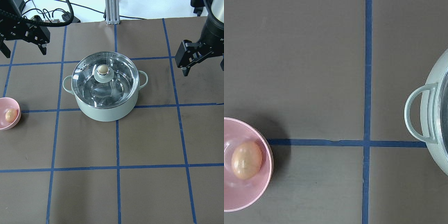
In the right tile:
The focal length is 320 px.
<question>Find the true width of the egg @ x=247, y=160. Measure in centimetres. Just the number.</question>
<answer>5.4</answer>
